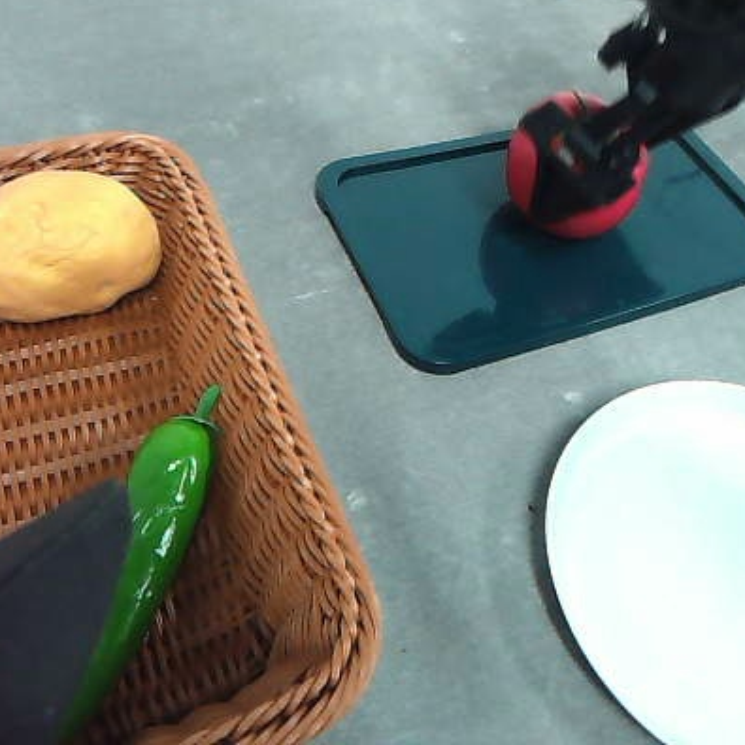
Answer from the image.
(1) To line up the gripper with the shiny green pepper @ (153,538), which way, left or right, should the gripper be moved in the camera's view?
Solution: left
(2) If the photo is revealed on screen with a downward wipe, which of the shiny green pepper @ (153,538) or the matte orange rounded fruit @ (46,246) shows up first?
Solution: the matte orange rounded fruit
